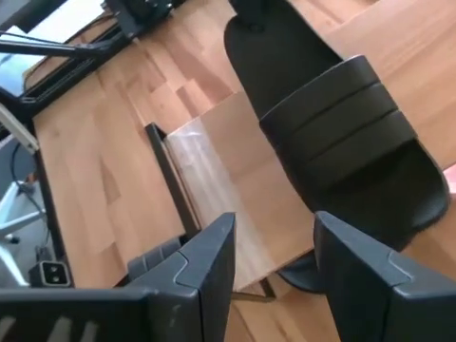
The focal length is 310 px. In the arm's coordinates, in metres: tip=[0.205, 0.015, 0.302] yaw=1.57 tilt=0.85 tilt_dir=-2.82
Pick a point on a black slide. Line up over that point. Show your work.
Black slide: pixel (363, 171)
Where the gripper would land: (346, 288)
Offset right in the image: about 0.035 m
Offset up in the image: about 0.076 m
Image right, in the arm's axes = (cos(yaw), sin(yaw)) = (cos(1.57), sin(1.57)) = (0.001, 1.000)
Image up, in the arm's axes = (-sin(yaw), cos(yaw)) = (-1.000, 0.001)
Move = offset right * image right + offset up * image up = 0.035 * (0.001, 1.000) + 0.076 * (-1.000, 0.001) = (-0.076, 0.035) m
New position = tip + move = (0.205, 0.015) + (-0.076, 0.035) = (0.129, 0.050) m
Distance to move = sqrt((-0.076)^2 + 0.035^2) = 0.084 m
Lined up to begin with (within 0.02 m)? 0.084 >= 0.02, so no
